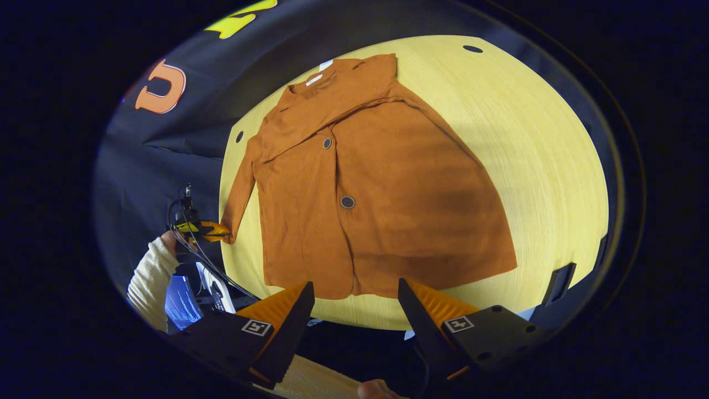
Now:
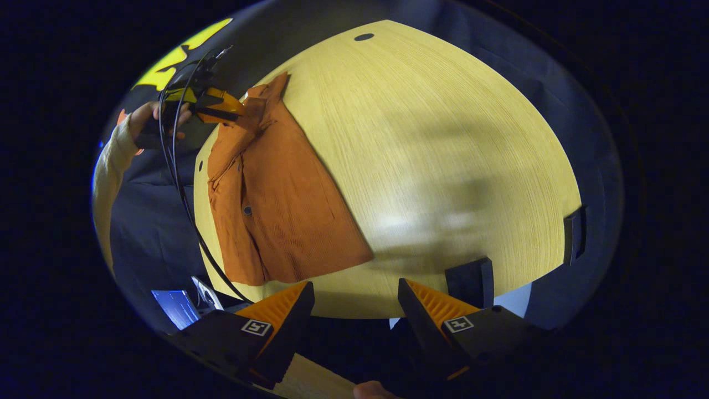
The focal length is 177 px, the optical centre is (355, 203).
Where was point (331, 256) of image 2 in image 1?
[475, 267]
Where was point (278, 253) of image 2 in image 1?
[395, 263]
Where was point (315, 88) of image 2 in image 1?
[444, 81]
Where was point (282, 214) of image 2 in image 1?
[415, 215]
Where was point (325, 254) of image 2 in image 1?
[469, 265]
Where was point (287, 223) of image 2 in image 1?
[422, 226]
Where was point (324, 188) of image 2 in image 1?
[481, 193]
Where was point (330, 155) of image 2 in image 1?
[484, 160]
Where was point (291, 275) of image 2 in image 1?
hidden
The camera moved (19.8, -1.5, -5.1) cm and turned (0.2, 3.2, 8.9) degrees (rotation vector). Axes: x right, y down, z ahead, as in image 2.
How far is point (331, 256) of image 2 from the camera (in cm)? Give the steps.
Same point in image 1: (475, 267)
Lens distortion: too large to triangulate
Depth by eye ≈ 24.4 cm
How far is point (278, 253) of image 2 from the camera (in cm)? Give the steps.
Same point in image 1: (395, 263)
Lens distortion: too large to triangulate
Depth by eye ≈ 28.8 cm
